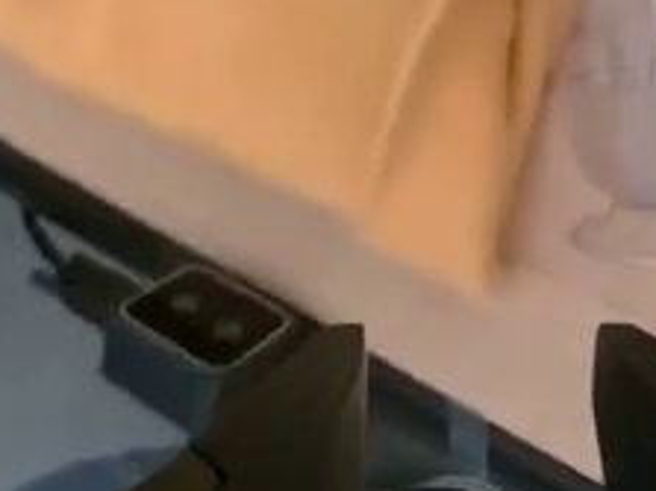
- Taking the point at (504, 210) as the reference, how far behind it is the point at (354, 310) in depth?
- Estimated 50mm.
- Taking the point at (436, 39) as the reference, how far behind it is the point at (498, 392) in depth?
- Estimated 63mm.
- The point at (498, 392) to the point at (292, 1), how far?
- About 137mm.
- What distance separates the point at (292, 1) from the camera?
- About 284mm from the camera.
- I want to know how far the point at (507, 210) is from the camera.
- It's roughly 278mm from the lens.
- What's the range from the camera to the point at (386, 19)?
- Roughly 273mm from the viewpoint.
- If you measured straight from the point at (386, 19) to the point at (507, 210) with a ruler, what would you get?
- I get 66mm.
